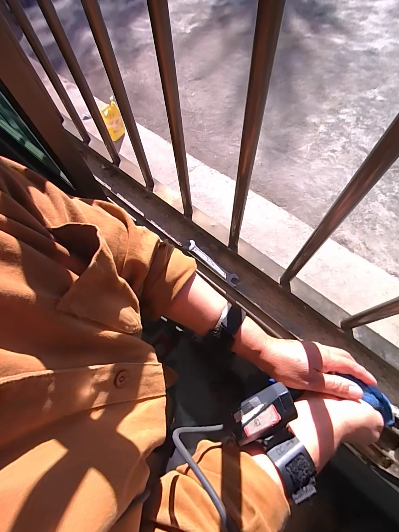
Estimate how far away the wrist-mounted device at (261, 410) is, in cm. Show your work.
Edges: (233, 432), (292, 398)
Real span parallel to the image plane ≈ 6.9 cm
Apparent span = √((292 - 233)² + (432 - 398)²) = 68 px
Focal length ≈ 240 px
Distance from the camera = focal length × real span / apparent span = 240 × 6.9 / 68 = 24.4 cm
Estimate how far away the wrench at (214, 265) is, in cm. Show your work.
Edges: (189, 244), (237, 283)
Real span parallel to the image plane ≈ 12.4 cm
Apparent span = √((237 - 189)² + (283 - 244)²) = 62 px
Distance from the camera = focal length × real span / apparent span = 240 × 12.4 / 62 = 48.0 cm
